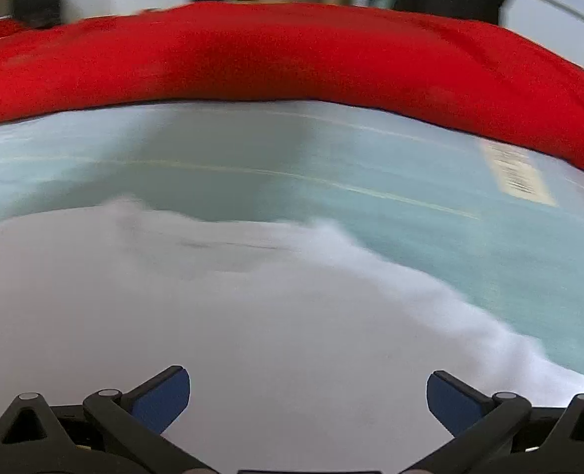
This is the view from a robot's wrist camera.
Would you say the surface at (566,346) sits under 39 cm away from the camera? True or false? True
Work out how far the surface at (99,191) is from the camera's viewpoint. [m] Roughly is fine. Estimated at 0.33 m.
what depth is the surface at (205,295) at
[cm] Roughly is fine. It's 22 cm away.
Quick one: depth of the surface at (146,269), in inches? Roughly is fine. 9 in or so.
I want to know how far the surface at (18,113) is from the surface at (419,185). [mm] It's about 658 mm.
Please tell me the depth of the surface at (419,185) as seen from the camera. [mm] It's 347 mm away.
